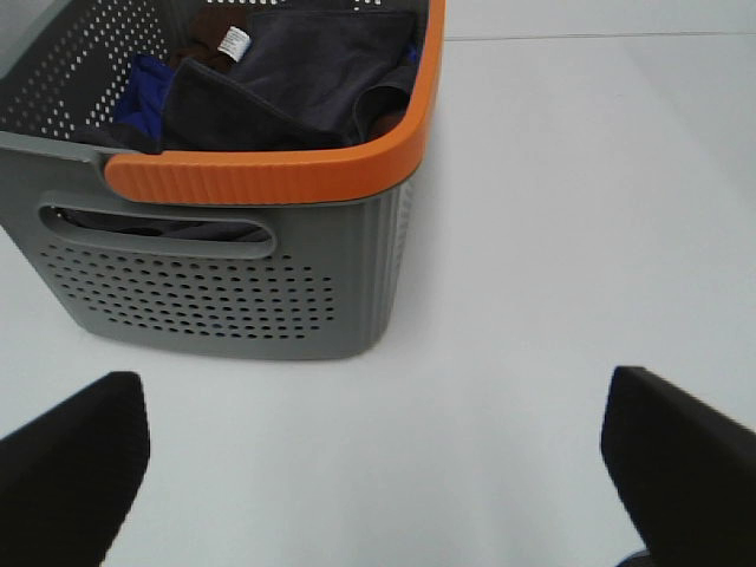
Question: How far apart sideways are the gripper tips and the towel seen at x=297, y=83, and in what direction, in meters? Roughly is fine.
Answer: Left by 0.06 meters

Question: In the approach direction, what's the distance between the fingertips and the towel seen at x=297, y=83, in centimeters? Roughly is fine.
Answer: ~43 centimeters

